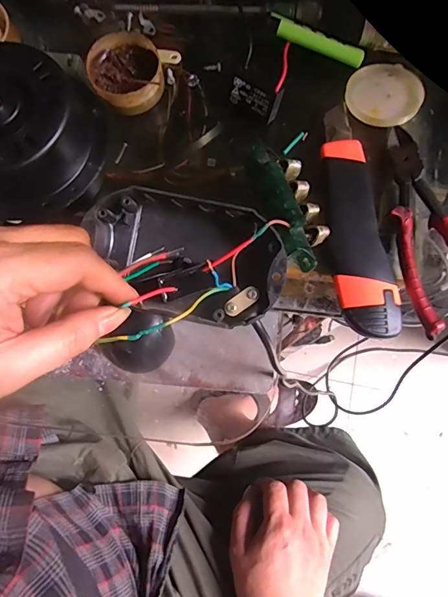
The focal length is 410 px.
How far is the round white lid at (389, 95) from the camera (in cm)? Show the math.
Edges: (344, 94), (425, 94)
Physical span ≈ 6.2 cm
Span in the image = 425 - 344 = 81 px
Distance = focal length * physical span / span in the image = 410 * 6.2 / 81 = 31.4 cm
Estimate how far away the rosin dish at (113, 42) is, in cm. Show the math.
Edges: (126, 32), (126, 115)
Physical span ≈ 6.4 cm
Span in the image = 115 - 32 = 83 px
Distance = focal length * physical span / span in the image = 410 * 6.4 / 83 = 31.6 cm
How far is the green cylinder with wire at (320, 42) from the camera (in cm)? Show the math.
Edges: (278, 26), (363, 61)
Physical span ≈ 7.0 cm
Span in the image = sqrt((363 - 278)^2 + (61 - 26)^2) = 92 px
Distance = focal length * physical span / span in the image = 410 * 7.0 / 92 = 31.2 cm
